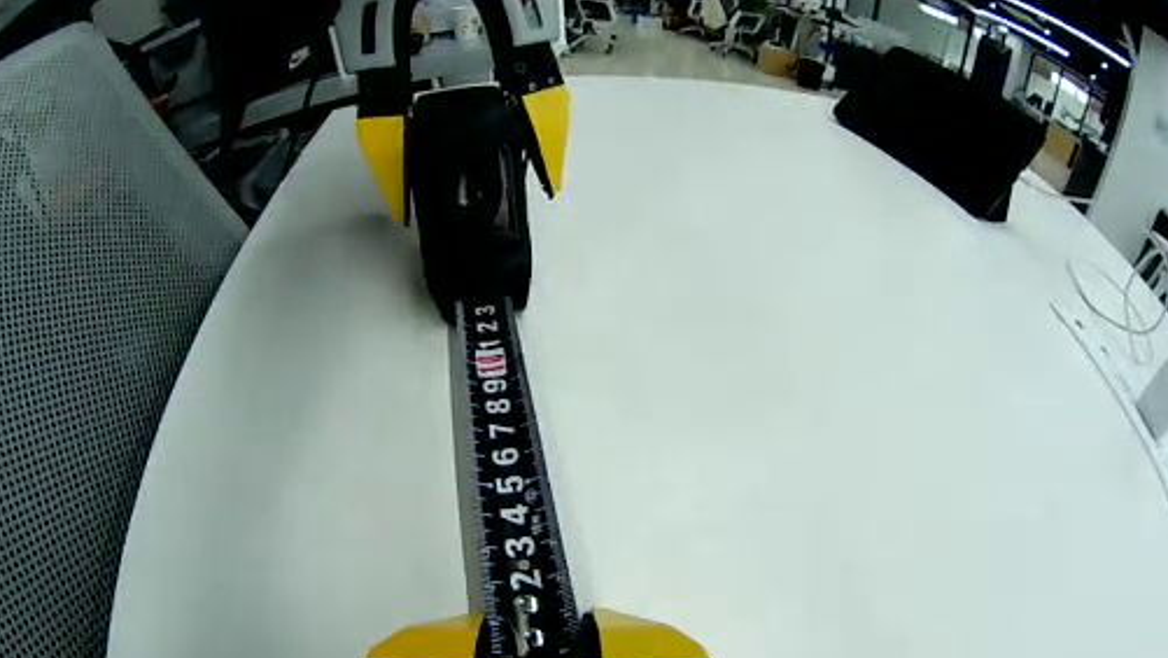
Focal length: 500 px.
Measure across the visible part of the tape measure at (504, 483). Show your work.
True span ≈ 2.2 cm
Edges: (473, 489), (547, 477)
Span in the image = sqrt((547 - 473)^2 + (489 - 477)^2) = 75 px
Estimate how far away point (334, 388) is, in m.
0.186
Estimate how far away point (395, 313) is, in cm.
21.4
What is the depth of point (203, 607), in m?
0.125
